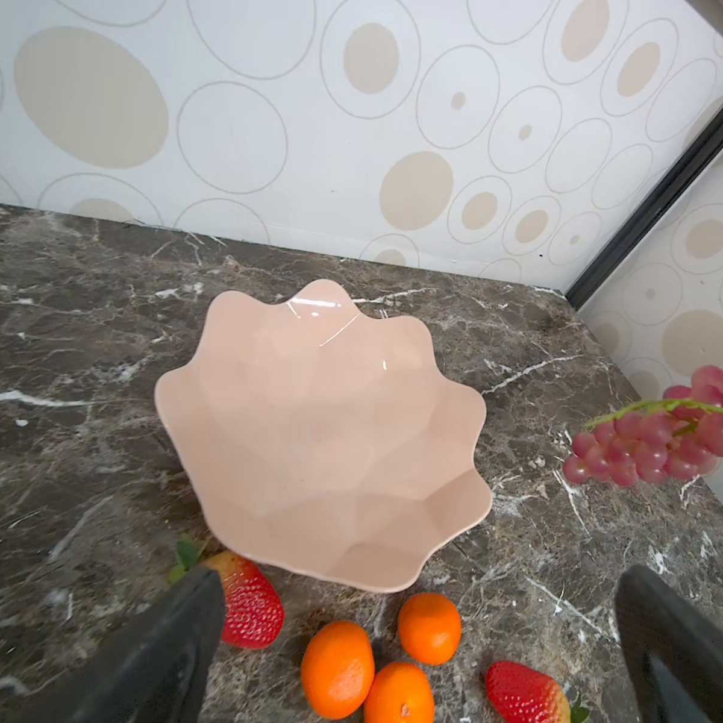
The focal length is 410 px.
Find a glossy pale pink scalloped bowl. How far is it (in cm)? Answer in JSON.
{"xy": [323, 430], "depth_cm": 35.5}
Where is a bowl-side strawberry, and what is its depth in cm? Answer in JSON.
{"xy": [255, 613], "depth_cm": 23.6}
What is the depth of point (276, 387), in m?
0.348
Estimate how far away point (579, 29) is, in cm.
45.9
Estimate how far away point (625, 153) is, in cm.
61.9
